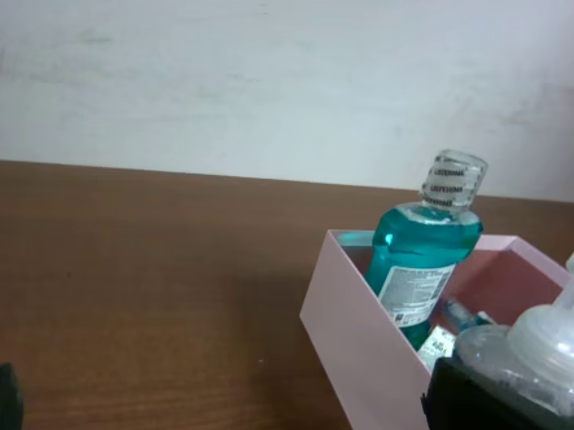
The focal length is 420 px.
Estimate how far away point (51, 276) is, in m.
0.380
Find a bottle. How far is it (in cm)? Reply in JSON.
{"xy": [426, 235], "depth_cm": 28.1}
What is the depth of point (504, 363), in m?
0.218
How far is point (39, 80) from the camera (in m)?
0.529
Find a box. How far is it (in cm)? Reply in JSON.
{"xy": [507, 279], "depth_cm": 38.5}
